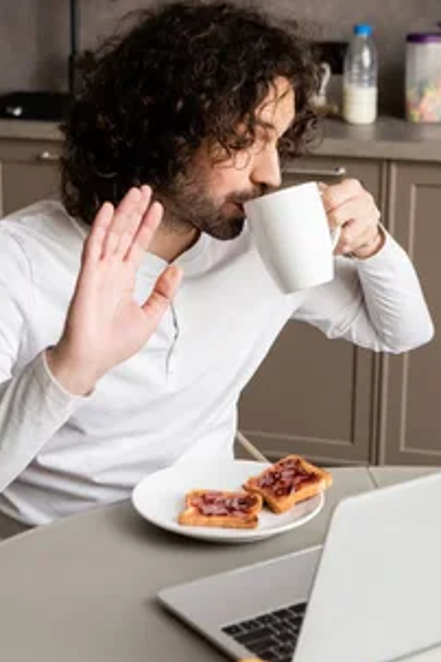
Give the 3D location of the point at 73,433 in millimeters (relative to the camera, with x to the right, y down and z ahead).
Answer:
(-173, 120, 1651)

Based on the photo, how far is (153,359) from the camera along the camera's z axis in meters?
1.71

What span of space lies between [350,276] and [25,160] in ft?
5.75

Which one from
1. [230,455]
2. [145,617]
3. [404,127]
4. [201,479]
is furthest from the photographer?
[404,127]

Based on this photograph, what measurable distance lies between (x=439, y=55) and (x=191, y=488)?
2308mm

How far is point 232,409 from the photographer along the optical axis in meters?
1.80

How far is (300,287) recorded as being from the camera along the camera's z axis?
1546 millimetres

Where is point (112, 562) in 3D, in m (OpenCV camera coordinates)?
(-0.10, 0.22, 1.31)

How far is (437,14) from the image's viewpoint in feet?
12.2

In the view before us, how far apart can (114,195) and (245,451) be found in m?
0.38

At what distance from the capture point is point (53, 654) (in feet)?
3.78

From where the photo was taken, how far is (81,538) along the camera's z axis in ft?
4.47

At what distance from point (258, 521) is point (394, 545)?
0.34 m

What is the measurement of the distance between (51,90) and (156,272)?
2.40 meters

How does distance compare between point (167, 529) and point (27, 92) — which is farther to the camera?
point (27, 92)

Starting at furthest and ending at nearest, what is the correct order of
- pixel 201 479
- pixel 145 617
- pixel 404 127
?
pixel 404 127 > pixel 201 479 > pixel 145 617

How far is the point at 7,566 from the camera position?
1301 millimetres

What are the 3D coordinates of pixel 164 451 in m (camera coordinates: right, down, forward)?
(-0.07, 0.14, 1.70)

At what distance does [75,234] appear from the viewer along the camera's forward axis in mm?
1696

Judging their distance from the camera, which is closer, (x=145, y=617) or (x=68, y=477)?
(x=145, y=617)

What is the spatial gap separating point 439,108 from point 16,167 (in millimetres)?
1067

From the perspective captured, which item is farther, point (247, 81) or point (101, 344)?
point (247, 81)

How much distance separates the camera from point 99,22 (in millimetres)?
3962
